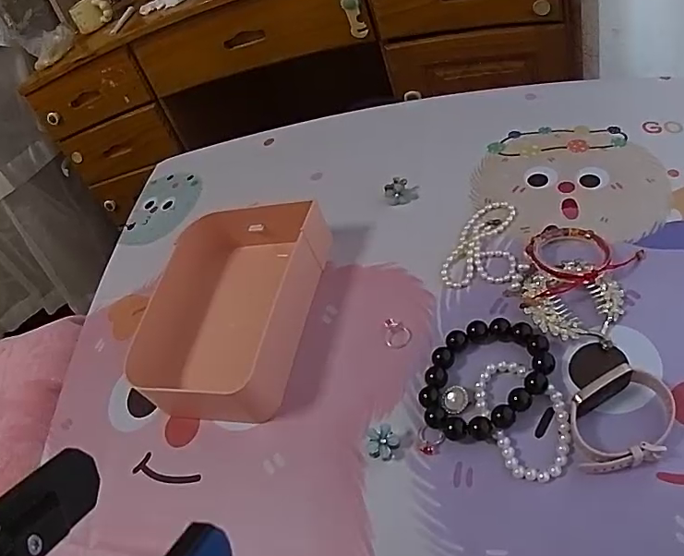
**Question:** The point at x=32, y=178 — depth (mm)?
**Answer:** 1304 millimeters

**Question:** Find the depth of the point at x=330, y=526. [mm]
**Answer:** 329 millimeters

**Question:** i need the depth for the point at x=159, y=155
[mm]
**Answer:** 1269 millimeters

